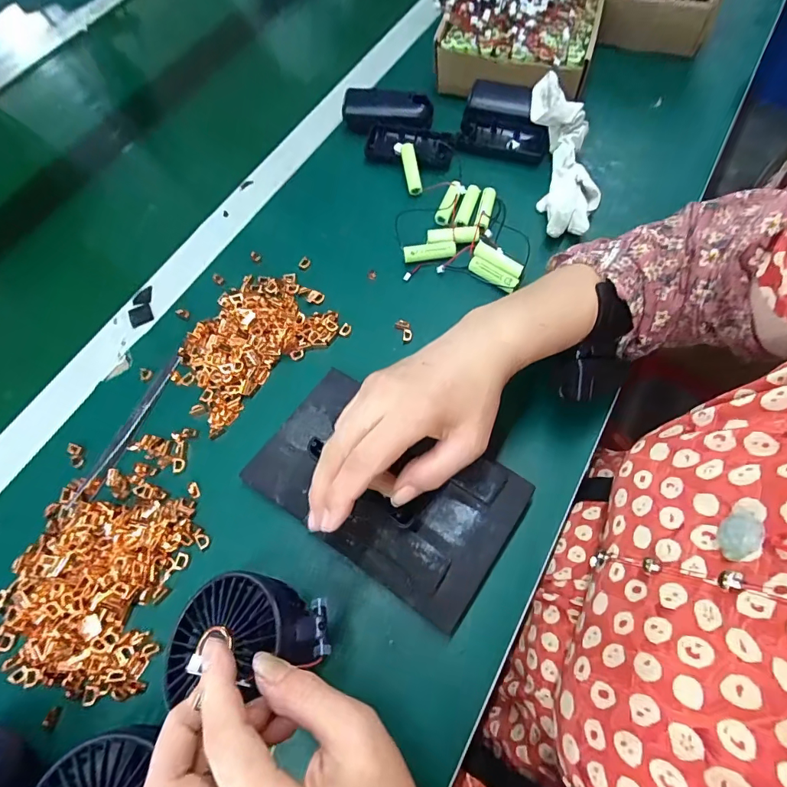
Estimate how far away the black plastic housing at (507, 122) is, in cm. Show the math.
Opposite edges: (460, 123), (548, 139)
True span ≈ 9.4 cm
Span in pixels = √((548 − 460)² + (139 − 123)²) = 89 px
Focal length ≈ 440 px
Distance = focal length × true span / span in pixels = 440 × 9.4 / 89 = 46.5 cm
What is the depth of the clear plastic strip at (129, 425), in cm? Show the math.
Opposite edges: (179, 357), (66, 515)
True span ≈ 15.9 cm
Span in pixels = √((179 − 66)² + (515 − 357)²) = 194 px
Distance = focal length × true span / span in pixels = 440 × 15.9 / 194 = 36.1 cm
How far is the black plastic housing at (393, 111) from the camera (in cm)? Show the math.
Opposite edges: (341, 111), (433, 109)
True span ≈ 9.9 cm
Span in pixels = √((433 − 341)² + (111 − 109)²) = 92 px
Distance = focal length × true span / span in pixels = 440 × 9.9 / 92 = 47.3 cm
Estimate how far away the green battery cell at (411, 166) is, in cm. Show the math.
Opposite edges: (405, 142), (416, 197)
True span ≈ 5.7 cm
Span in pixels = √((416 − 405)² + (197 − 142)²) = 56 px
Distance = focal length × true span / span in pixels = 440 × 5.7 / 56 = 44.8 cm
